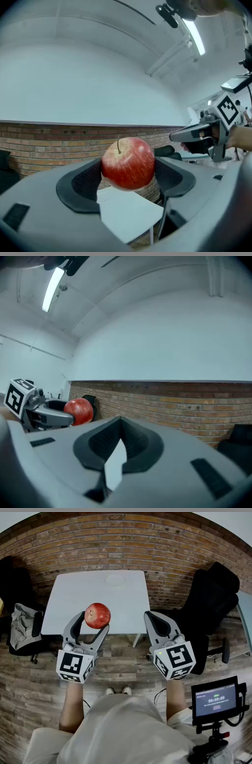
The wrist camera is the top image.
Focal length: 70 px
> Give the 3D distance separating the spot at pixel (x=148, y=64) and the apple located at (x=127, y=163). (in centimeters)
234.3cm
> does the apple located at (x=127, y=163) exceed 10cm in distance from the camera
no
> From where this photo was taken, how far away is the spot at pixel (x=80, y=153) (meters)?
0.625m
